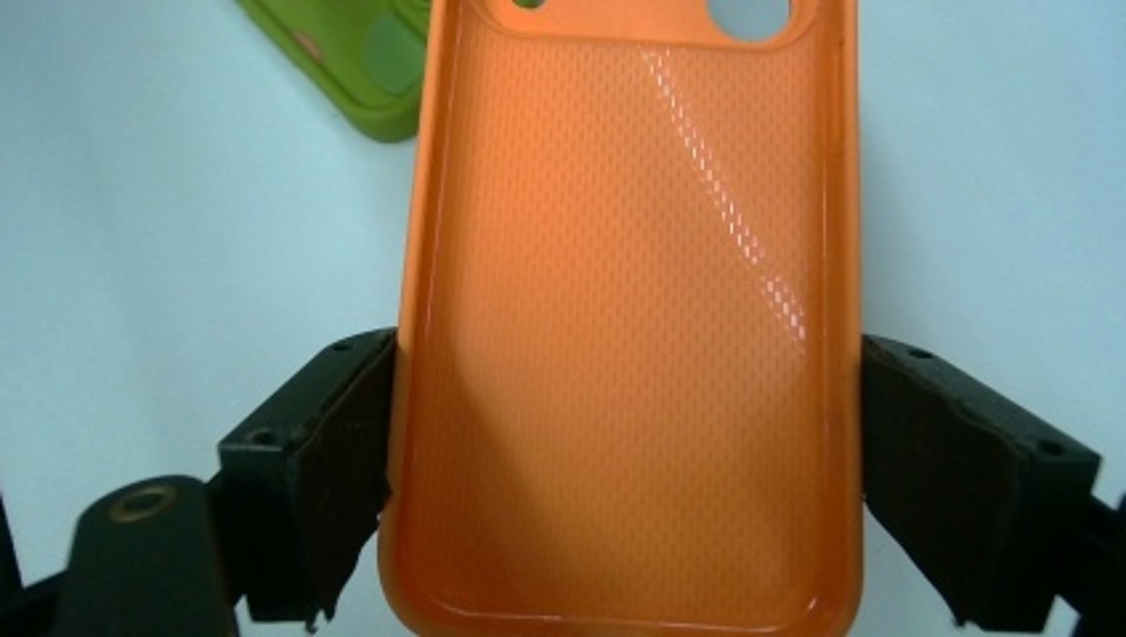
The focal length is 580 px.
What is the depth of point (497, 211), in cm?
9.5
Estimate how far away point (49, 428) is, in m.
0.170
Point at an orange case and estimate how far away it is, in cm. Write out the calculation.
Location: (628, 431)
Edges: (402, 318), (856, 318)
Span in the image = 856 - 402 = 454 px
Actual span ≈ 6.8 cm
Distance = focal length × actual span / span in the image = 580 × 6.8 / 454 = 8.7 cm
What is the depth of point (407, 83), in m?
0.175
